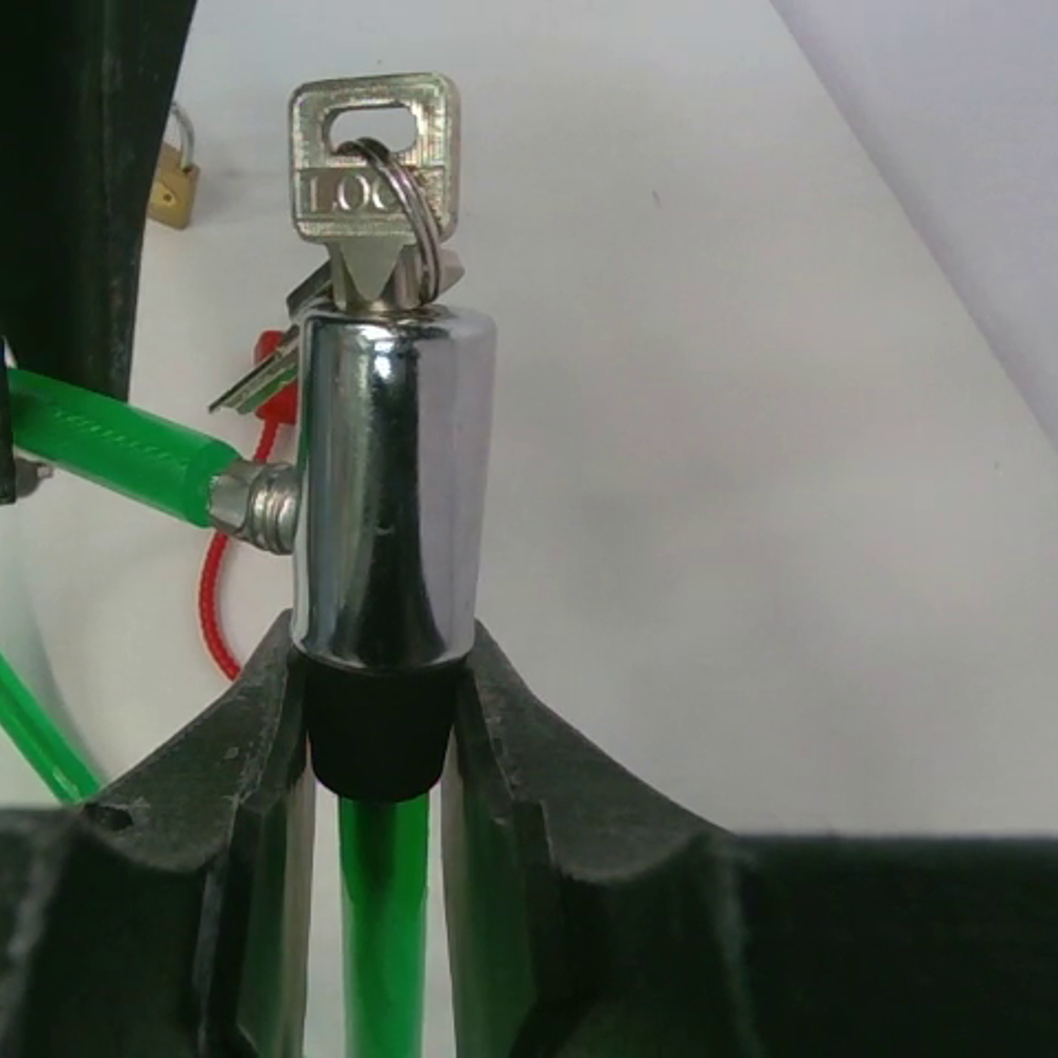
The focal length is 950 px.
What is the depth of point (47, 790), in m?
0.29
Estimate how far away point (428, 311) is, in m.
0.10
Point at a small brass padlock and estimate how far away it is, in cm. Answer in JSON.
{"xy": [177, 199], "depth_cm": 37.7}
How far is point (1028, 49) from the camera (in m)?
0.49
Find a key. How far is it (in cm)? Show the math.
Position in the image: (344, 208)
Edge pixels: (294, 190), (457, 190)
Apparent size = 457 − 294 = 163 px
Real size ≈ 1.7 cm
Distance from the camera = focal length × real size ÷ apparent size = 950 × 1.7 ÷ 163 = 9.9 cm
